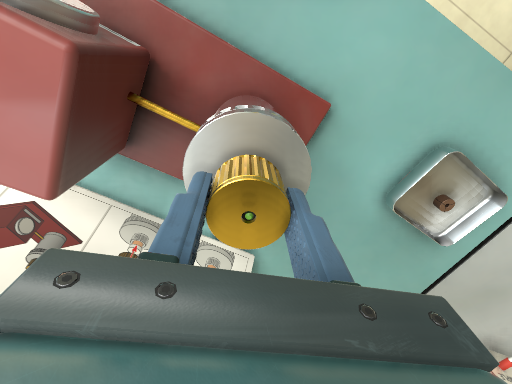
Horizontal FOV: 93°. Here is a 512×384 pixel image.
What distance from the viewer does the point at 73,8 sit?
0.481 feet

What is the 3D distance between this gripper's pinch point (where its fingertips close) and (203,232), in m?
0.22

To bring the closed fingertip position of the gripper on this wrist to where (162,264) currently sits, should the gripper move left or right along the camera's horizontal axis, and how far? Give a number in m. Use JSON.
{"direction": "left", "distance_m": 0.018}

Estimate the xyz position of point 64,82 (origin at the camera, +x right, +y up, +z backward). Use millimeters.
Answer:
(-107, 61, -136)

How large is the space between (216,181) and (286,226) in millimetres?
47

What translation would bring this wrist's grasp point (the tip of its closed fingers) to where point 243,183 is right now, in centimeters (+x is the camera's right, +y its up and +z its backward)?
(-0.1, 0.5, 3.4)

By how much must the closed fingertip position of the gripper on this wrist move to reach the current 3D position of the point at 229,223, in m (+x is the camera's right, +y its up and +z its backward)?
(-0.009, -0.016, 0.023)

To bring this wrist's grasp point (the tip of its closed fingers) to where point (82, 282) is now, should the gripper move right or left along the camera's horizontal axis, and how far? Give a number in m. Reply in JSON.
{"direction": "left", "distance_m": 0.032}

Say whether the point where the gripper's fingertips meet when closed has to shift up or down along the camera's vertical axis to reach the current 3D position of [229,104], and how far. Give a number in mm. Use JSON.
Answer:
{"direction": "up", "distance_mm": 82}

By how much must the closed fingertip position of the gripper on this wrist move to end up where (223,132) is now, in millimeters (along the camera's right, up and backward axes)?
(-15, 39, -2)

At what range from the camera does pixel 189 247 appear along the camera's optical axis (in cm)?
8.7

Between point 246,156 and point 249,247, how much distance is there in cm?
5.3

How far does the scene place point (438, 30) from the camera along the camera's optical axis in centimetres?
24.7

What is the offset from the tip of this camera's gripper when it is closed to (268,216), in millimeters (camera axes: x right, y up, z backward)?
(12, -12, 24)

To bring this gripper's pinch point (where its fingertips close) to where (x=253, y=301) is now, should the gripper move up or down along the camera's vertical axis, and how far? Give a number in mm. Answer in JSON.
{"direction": "down", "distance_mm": 25}

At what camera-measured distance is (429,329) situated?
62mm

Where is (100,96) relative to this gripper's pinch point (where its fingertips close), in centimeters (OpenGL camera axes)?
(-10.5, 6.9, -2.1)

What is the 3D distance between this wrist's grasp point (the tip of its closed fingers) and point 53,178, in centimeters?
13.2

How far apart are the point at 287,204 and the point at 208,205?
0.133ft

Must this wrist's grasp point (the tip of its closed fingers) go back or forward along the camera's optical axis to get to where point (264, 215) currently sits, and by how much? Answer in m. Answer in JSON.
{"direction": "back", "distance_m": 0.024}
